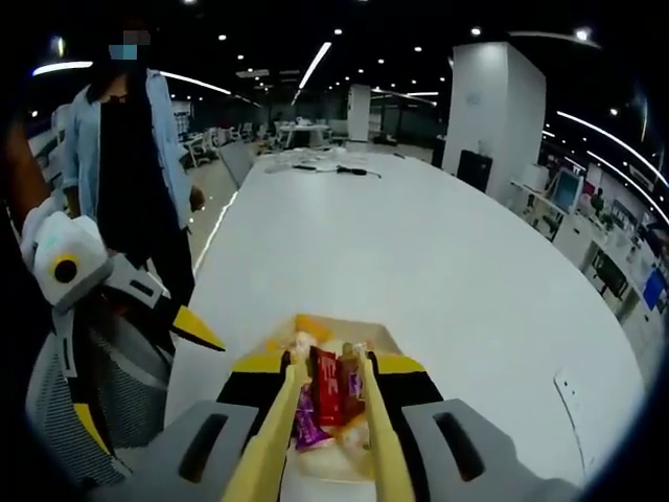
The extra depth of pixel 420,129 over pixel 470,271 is 4.0m.
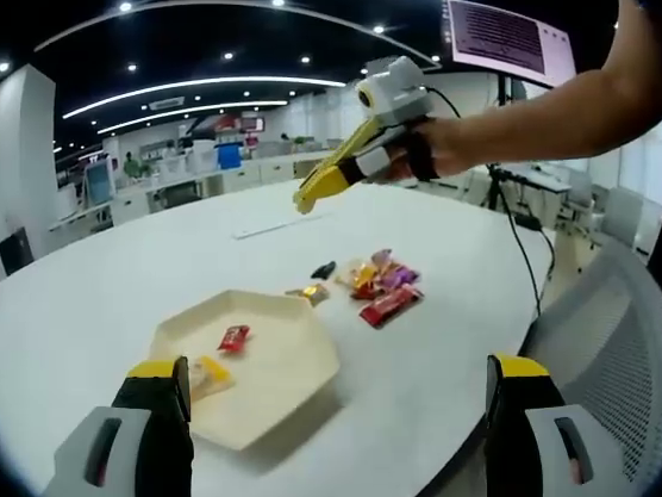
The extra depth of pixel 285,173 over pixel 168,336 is 2.4m.
